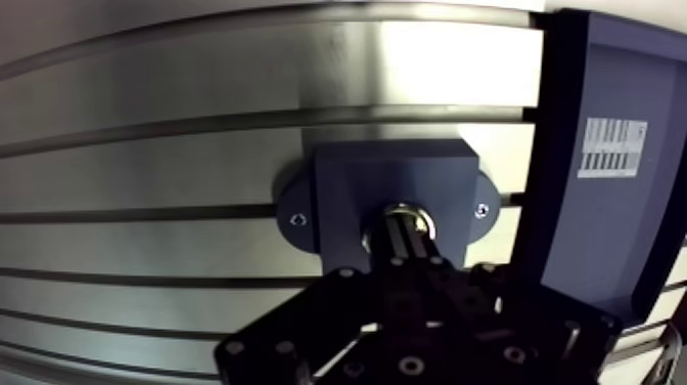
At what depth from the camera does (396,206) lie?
0.579 ft

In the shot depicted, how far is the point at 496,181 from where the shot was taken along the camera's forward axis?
20.0cm

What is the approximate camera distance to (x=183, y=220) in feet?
0.696

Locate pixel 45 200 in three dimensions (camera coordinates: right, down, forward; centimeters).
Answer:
(-18.3, 0.2, 20.5)

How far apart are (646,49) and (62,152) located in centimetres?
31.8

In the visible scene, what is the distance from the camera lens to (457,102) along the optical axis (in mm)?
181

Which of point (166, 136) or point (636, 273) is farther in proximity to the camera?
point (636, 273)

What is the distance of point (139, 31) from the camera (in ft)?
0.551

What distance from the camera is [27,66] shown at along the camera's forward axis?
0.171m

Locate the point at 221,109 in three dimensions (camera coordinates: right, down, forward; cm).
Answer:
(-5.2, -4.2, 18.2)

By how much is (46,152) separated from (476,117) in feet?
0.810

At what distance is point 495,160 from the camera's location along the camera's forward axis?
7.67 inches

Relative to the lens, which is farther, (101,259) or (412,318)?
(101,259)

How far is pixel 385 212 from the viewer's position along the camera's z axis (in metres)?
0.177

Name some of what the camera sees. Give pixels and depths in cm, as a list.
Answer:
- bearing (421, 217): 17.6 cm
- housing (394, 174): 17.2 cm
- slotted table (204, 154): 19.3 cm
- dark tray (613, 236): 21.1 cm
- barcode label (611, 148): 18.3 cm

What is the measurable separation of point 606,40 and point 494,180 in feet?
0.319

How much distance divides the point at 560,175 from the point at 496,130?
4.1cm
